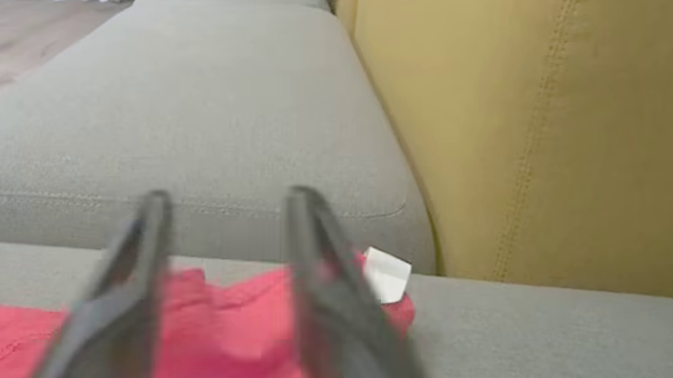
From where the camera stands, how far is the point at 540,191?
53.1cm

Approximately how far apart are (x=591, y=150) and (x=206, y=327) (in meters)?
0.35

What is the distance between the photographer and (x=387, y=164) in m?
0.69

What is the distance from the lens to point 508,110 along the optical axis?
0.53 m

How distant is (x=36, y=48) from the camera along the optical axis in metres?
2.33

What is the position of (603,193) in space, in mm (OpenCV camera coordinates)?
(203, 3, 520)

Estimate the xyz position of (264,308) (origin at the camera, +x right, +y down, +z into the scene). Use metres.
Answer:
(-0.037, 0.061, 0.316)

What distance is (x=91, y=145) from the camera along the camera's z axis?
60.9cm

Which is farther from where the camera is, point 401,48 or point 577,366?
point 401,48

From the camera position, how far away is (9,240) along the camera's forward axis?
542mm

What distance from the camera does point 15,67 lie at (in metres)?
2.07

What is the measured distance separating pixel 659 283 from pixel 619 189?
0.10 m

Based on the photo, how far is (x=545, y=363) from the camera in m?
0.36

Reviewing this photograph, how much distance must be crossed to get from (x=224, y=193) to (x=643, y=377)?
1.169 feet

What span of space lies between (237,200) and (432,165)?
0.23 m

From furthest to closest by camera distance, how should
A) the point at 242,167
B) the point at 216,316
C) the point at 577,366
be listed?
the point at 242,167 > the point at 577,366 > the point at 216,316

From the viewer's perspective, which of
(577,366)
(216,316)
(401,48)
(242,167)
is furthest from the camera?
(401,48)

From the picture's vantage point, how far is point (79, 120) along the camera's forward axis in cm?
65.1

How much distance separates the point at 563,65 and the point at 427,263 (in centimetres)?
22.7

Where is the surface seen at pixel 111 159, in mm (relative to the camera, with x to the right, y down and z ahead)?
(-226, -30, 594)

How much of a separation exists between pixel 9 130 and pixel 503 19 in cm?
50.5
